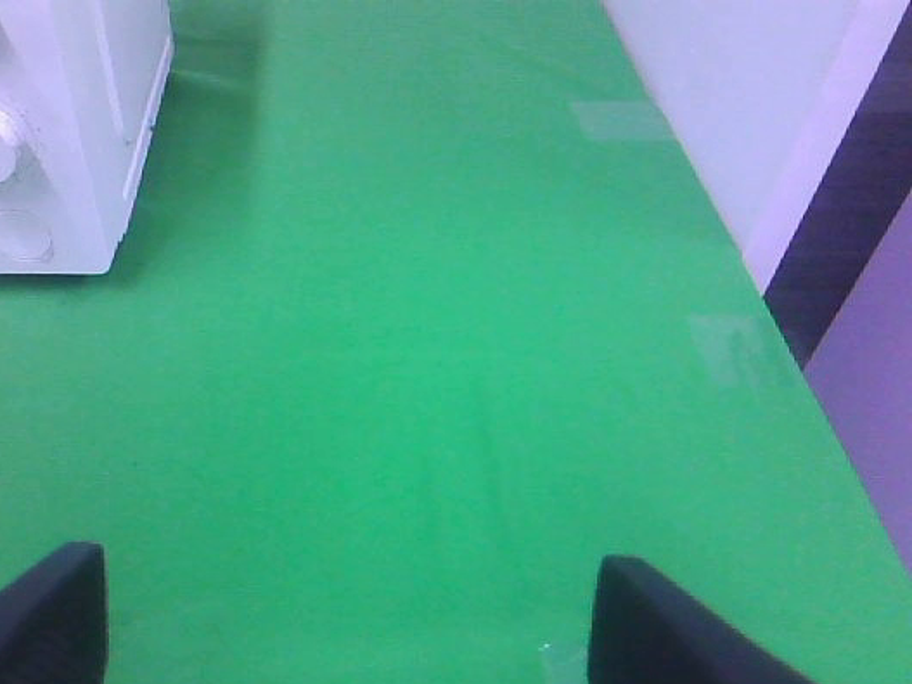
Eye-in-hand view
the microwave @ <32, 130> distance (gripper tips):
39.2 cm
